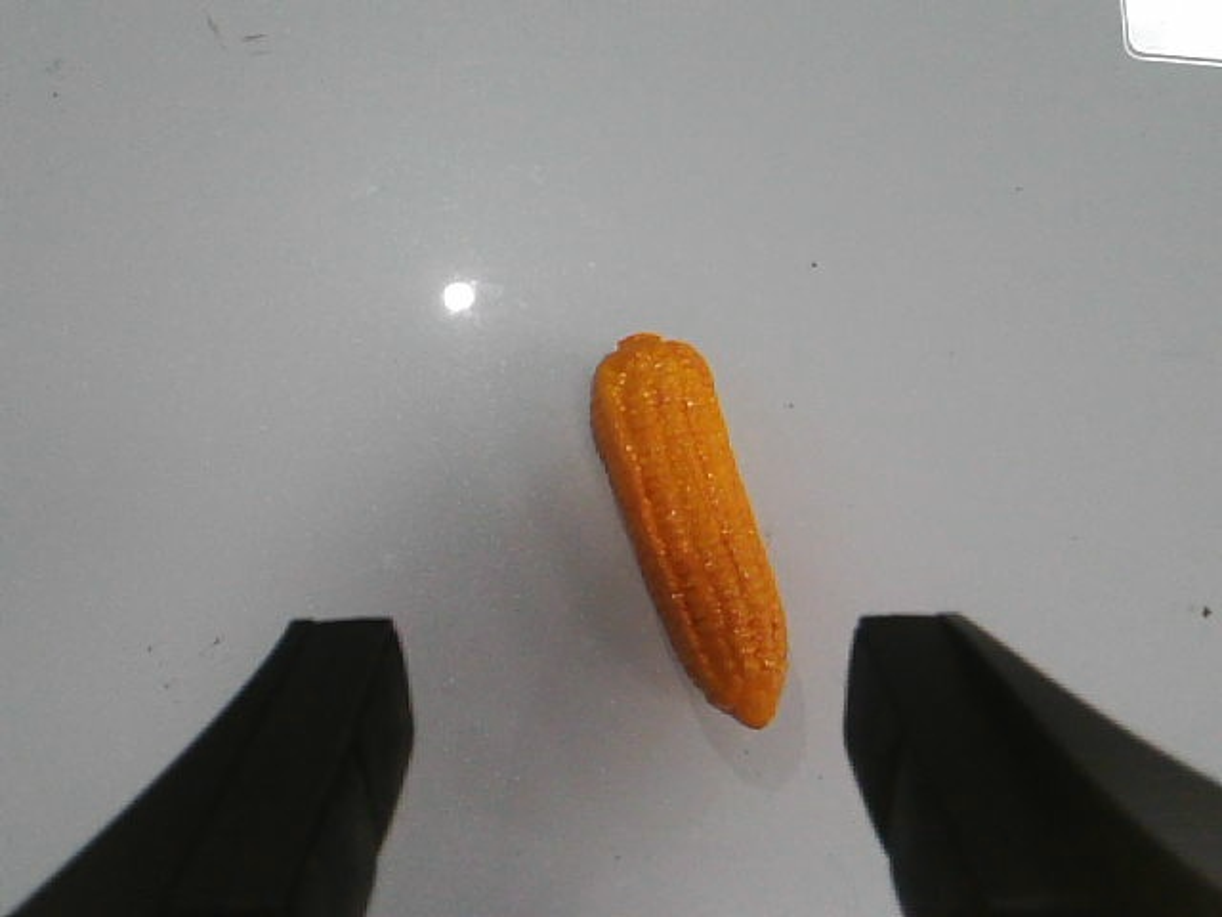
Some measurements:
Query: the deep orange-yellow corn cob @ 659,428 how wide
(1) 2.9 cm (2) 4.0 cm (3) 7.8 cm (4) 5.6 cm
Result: (2) 4.0 cm
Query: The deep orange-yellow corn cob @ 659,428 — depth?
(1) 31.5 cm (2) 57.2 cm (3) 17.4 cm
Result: (1) 31.5 cm
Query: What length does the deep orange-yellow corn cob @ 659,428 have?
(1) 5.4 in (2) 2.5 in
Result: (1) 5.4 in
